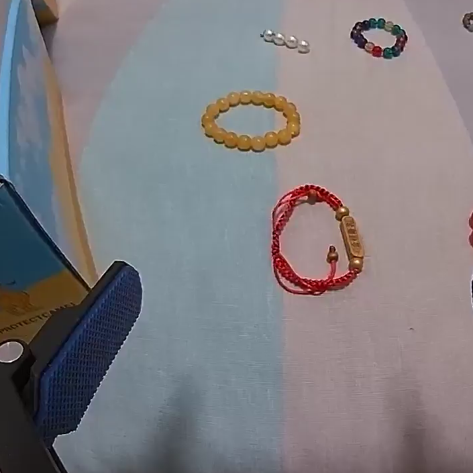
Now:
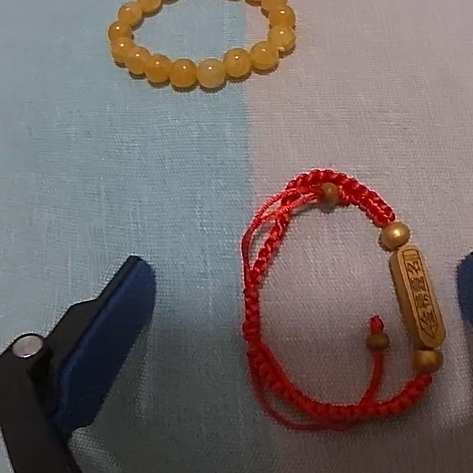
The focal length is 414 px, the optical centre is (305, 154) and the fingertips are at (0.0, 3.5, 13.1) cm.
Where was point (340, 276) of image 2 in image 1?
[317, 229]
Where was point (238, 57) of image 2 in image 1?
[271, 136]
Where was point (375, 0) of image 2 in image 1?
[343, 109]
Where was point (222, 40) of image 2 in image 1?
[263, 127]
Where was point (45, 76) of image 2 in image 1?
[164, 138]
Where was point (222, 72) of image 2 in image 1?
[263, 143]
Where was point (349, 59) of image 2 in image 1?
[326, 139]
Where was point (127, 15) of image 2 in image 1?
[211, 110]
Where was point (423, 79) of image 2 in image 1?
[364, 149]
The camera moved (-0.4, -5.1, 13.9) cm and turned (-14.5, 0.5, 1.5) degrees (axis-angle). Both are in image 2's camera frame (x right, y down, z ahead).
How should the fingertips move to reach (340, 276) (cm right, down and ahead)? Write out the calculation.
In image 1: (317, 229)
Lens distortion: small
Without the rotation = (317, 229) rotated by (14.5, -0.5, -1.5) degrees = (314, 123)
Shift in y = 123 - 276 = -153 px
Pixels from centre = 123 - 154 = -31 px
Depth = (focal length * move down - pixels from centre * move ahead) / shift = (414 * (-5.1) - (-31) * 13.9) / (-153) = (-2111.4 - (-430.9)) / (-153) = -1680.5 / (-153) = 11.0 cm
Right of the camera = (x - centre x) * depth / focal length = (340 - 305) * 11.0 / 414 = 0.9 cm
Down from the camera = (y - centre y) * depth / focal length = (276 - 154) * 11.0 / 414 = 3.2 cm
From the fingertips = (right, down, depth) - fingertips = (0.9, 3.2, 11.0) - (0.0, 3.5, 13.1) = (0.9, -0.3, -2.1) cm
Between the fingers? yes
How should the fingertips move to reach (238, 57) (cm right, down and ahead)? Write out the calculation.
In image 1: (271, 136)
Lens distortion: too large to triangulate
Depth ≈ 13.6 cm
Right of the camera = (x - centre x) * depth / focal length = (238 - 305) * 13.6 / 414 = -2.2 cm
Down from the camera = (y - centre y) * depth / focal length = (57 - 154) * 13.6 / 414 = -3.2 cm
From the fingertips = (right, down, depth) - fingertips = (-2.2, -3.2, 13.6) - (0.0, 3.5, 13.1) = (-2.2, -6.7, 0.5) cm
Between the fingers? no
